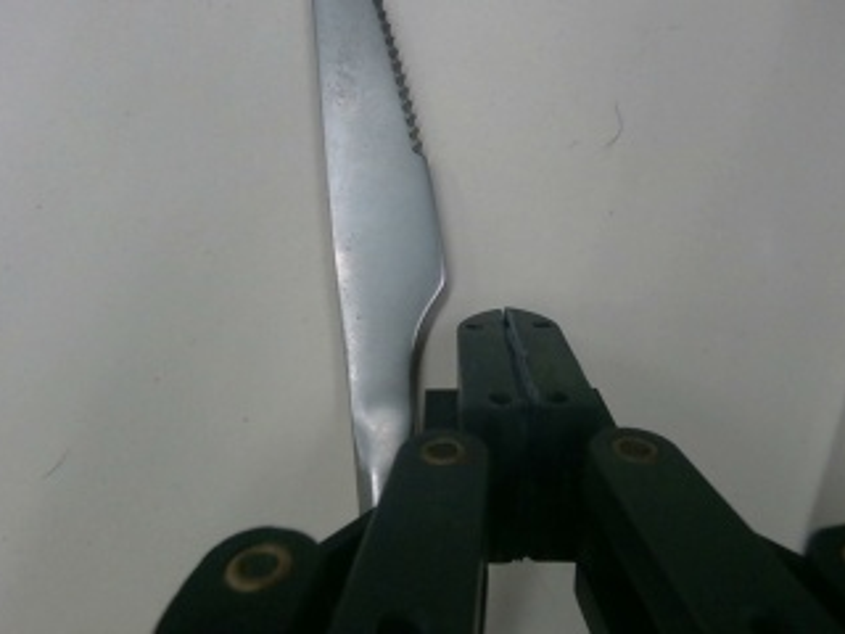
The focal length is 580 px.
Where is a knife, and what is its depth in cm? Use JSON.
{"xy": [378, 249], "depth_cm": 11.6}
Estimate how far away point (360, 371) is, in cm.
11.2
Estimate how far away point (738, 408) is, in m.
0.115
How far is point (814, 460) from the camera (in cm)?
11.4
